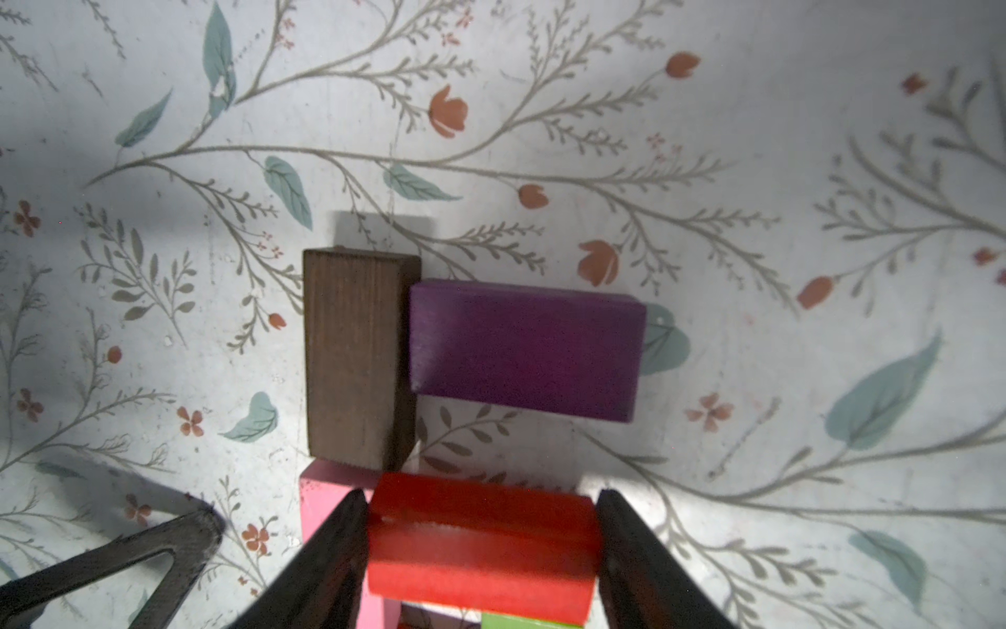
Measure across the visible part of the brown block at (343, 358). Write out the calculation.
True size ~ 3.0 cm
Edge pixels: (305, 357), (407, 361)
Size in the image = sqrt((407 - 305)**2 + (361 - 357)**2) = 102 px
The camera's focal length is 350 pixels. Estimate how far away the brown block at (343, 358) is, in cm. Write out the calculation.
Distance from the camera = focal length * true size / size in the image = 350 * 3.0 / 102 = 10.3 cm
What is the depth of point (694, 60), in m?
0.084
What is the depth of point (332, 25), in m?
0.098
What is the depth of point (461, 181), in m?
0.099
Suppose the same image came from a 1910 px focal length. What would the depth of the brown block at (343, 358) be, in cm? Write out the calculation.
Distance from the camera = focal length * true size / size in the image = 1910 * 3.0 / 102 = 56.2 cm
